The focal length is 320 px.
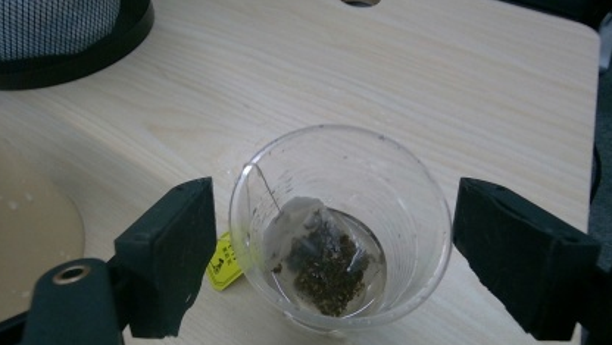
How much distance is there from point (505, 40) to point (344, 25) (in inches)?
6.61

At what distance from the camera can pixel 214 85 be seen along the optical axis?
0.274 m

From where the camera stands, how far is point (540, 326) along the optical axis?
6.7 centimetres

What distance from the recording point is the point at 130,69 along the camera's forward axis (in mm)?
283

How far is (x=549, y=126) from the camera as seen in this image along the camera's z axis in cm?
26.1

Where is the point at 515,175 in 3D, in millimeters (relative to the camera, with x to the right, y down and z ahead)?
(152, 2, 231)

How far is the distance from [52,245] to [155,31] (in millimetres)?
233

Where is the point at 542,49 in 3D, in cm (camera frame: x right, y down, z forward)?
(24.1, -12.6, 32.5)

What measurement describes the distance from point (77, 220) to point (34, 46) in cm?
16.5

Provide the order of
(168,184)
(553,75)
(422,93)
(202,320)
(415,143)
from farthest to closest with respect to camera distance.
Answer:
(553,75)
(422,93)
(415,143)
(168,184)
(202,320)

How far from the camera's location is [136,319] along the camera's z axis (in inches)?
2.63

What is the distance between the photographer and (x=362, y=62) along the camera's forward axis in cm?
30.0

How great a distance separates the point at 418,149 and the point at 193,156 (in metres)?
0.166

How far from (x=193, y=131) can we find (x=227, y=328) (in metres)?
0.144

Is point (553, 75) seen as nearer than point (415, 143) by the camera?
No

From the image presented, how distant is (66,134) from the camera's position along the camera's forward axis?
23.7cm

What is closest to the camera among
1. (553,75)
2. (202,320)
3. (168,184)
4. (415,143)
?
(202,320)

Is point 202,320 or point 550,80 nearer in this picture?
point 202,320

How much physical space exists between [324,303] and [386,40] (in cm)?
27.6

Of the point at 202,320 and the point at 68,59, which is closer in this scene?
the point at 202,320

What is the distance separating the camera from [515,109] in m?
0.272

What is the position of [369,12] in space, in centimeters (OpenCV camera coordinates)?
(7.1, -17.7, 35.2)

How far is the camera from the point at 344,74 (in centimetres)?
28.9
